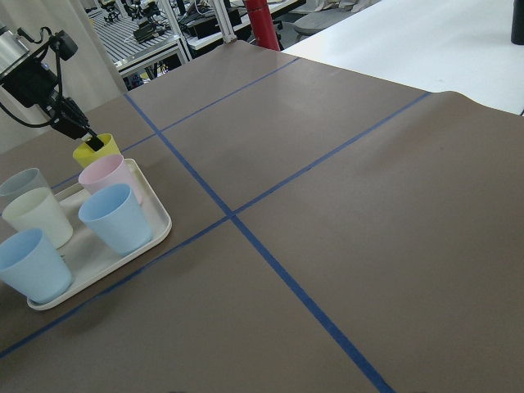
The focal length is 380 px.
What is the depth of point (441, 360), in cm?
31.3
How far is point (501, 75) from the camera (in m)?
0.794
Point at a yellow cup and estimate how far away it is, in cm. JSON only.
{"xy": [84, 155], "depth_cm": 67.9}
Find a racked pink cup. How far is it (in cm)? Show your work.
Pixel: (110, 169)
Edges: (82, 170), (135, 180)
Apparent span = √((135 - 82)² + (180 - 170)²) = 54 px
Real span ≈ 8.3 cm
Depth = focal length · real span / apparent span = 380 · 8.3 / 54 = 58.4 cm
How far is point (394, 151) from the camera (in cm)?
54.5
